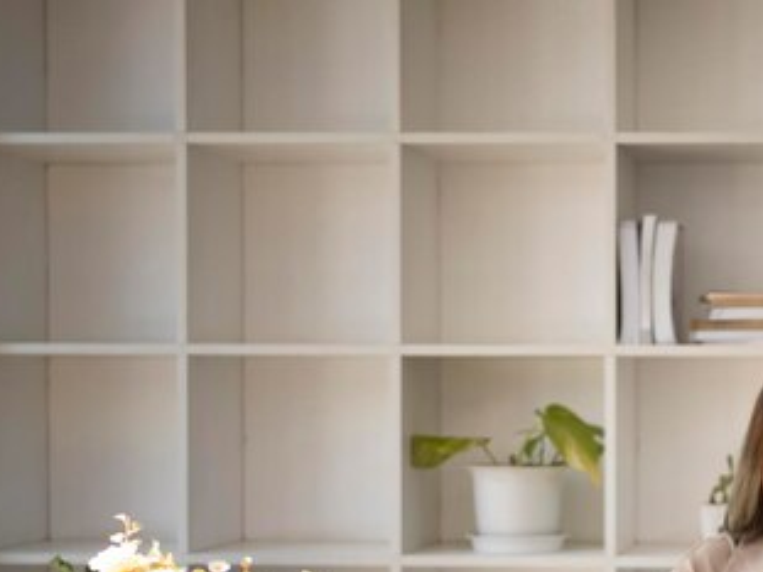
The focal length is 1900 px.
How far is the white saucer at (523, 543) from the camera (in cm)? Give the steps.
Opposite edges: (470, 544), (565, 544)
True size ~ 20.4 cm
Size in the image = 565 - 470 = 95 px
Distance from the camera = focal length * true size / size in the image = 1900 * 20.4 / 95 = 408.0 cm
